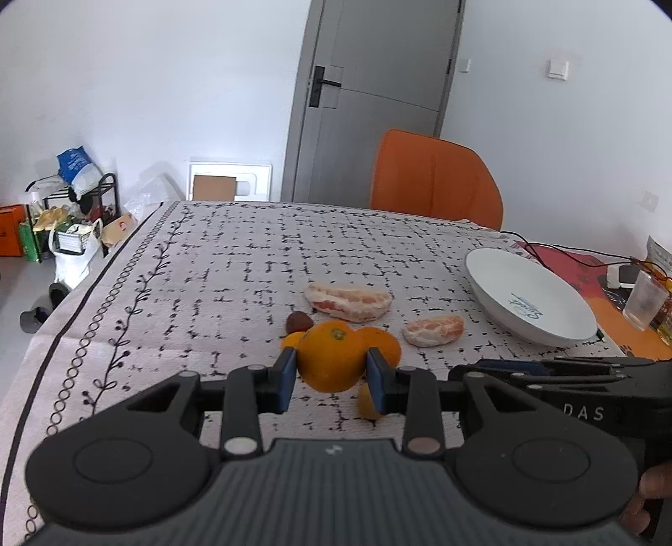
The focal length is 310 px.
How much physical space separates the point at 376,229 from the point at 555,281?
29.5 centimetres

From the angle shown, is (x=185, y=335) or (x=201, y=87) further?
(x=201, y=87)

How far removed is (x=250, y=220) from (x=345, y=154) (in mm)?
1346

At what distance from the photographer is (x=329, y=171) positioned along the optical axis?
166.4 centimetres

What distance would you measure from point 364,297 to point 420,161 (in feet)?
2.150

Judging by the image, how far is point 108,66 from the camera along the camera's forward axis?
3.420 ft

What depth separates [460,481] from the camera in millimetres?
47

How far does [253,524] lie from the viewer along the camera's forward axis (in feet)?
0.124

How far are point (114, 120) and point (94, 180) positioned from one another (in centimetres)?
35.1

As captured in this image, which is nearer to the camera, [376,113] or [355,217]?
[355,217]

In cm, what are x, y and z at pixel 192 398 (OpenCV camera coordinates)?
(-4.1, 3.4, 8.0)

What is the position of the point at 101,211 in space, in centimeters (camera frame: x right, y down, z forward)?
(-124.5, -37.2, 130.9)

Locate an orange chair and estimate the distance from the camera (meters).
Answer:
(435, 181), 0.852 meters

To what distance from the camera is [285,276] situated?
327 millimetres

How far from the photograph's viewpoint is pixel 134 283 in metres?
0.273

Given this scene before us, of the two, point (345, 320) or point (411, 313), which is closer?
point (345, 320)

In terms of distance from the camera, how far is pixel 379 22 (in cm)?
123.6

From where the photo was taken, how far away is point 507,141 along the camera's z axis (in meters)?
1.126

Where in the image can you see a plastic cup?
[645, 300]
